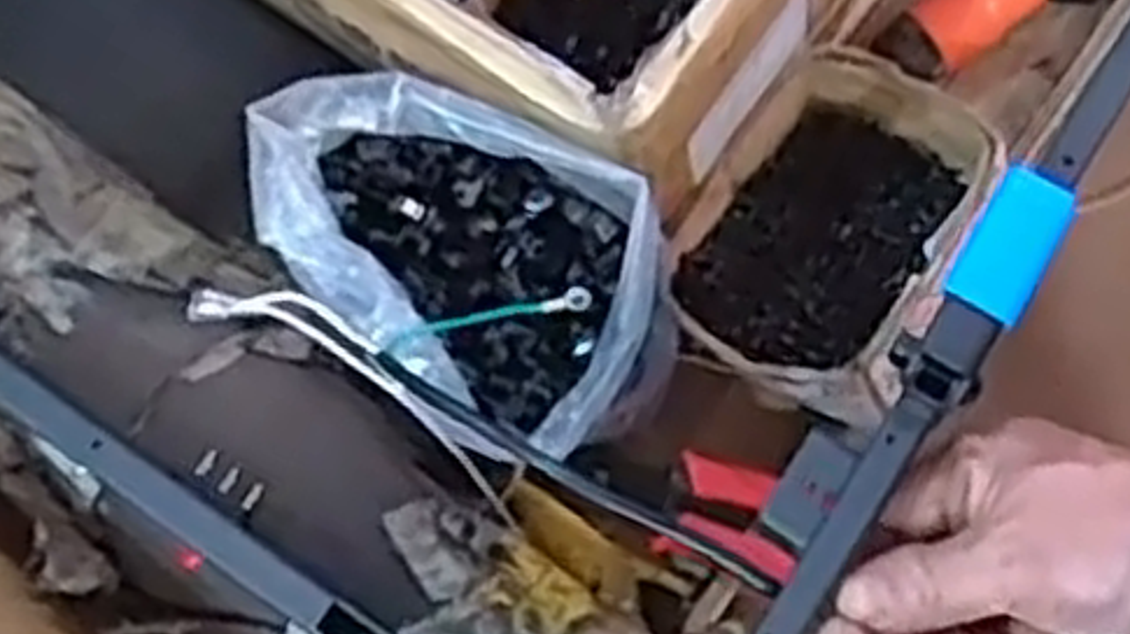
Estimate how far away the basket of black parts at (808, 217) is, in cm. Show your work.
Opposite edges: (895, 65), (741, 378)
Actual span ≈ 17.2 cm
Span in pixels = √((895 - 741)² + (378 - 65)²) = 349 px
Focal length ≈ 1590 px
Distance from the camera = focal length × actual span / span in pixels = 1590 × 17.2 / 349 = 78.4 cm
